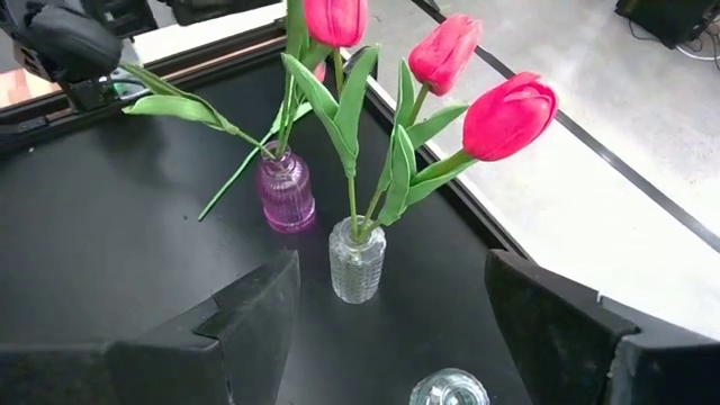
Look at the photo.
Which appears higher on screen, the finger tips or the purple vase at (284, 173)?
the purple vase at (284, 173)
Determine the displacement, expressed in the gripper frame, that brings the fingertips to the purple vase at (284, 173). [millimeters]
left 101 mm, down 54 mm, forward 284 mm
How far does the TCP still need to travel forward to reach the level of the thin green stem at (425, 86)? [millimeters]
129 mm
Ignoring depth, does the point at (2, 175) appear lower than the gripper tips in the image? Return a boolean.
false
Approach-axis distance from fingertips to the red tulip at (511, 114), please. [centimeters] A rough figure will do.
6 cm
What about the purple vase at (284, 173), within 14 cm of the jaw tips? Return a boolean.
false
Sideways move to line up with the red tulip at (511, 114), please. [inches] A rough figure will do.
right 2 in
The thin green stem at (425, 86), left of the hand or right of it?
right
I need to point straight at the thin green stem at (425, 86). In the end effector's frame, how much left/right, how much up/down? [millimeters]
right 24 mm, up 44 mm
